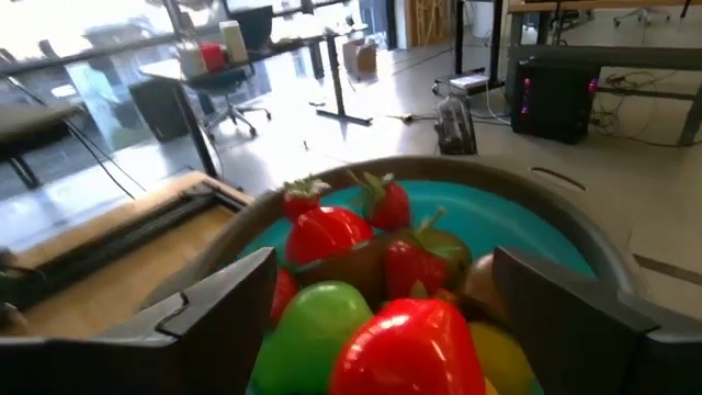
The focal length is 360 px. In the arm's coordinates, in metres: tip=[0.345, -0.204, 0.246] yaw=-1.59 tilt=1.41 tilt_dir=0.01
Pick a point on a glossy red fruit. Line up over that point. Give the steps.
Glossy red fruit: at (408, 356)
Going straight down, the gripper lands at: (403, 332)
Error right in the picture ~ 0.000 m
Error up in the picture ~ -0.009 m
Picture right, in the arm's axes = (cos(yaw), sin(yaw)) = (cos(-1.59), sin(-1.59)) = (-0.019, -1.000)
Picture up, in the arm's axes = (-sin(yaw), cos(yaw)) = (1.000, -0.019)
Move = error right * picture right + error up * picture up = 0.000 * (-0.019, -1.000) + (-0.009) * (1.000, -0.019) = (-0.009, 0.000) m
New position = tip + move = (0.345, -0.204) + (-0.009, 0.000) = (0.336, -0.204) m
Distance to move = sqrt((-0.009)**2 + 0.000**2) = 0.009 m
Already lined up (within 0.02 m)? 0.009 < 0.02, so yes
